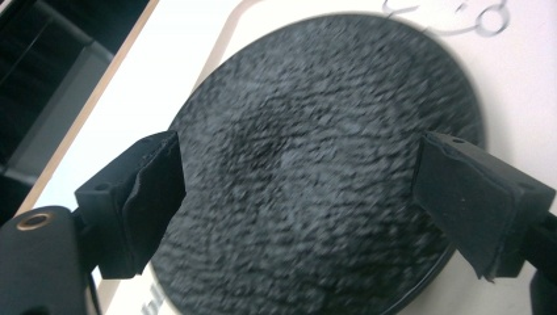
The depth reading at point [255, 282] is 0.151m.
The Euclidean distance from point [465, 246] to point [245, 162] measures 0.140m.
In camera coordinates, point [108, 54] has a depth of 1.578m.
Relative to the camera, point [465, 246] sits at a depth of 0.075m.
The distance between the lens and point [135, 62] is 0.398m.
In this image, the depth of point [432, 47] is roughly 0.147m.
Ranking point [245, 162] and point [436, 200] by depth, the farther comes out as point [245, 162].
